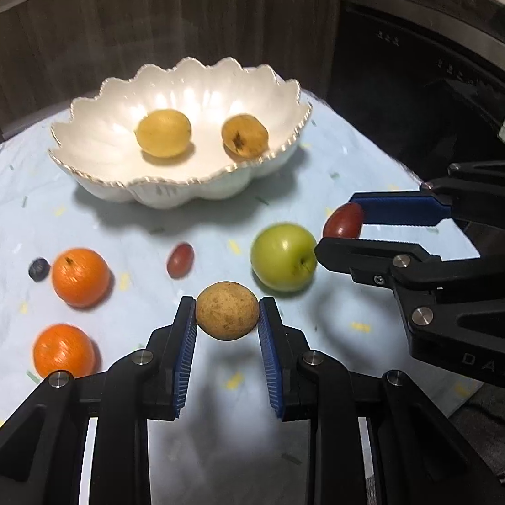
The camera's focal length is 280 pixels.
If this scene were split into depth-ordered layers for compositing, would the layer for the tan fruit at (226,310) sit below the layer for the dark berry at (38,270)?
no
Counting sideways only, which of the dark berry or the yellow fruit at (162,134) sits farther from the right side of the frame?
the dark berry
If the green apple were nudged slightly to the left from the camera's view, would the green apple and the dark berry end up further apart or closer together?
closer together
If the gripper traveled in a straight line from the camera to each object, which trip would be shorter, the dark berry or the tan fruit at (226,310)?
the tan fruit
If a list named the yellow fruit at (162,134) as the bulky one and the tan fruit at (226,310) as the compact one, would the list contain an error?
no
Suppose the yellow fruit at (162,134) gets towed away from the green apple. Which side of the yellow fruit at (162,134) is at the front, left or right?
left
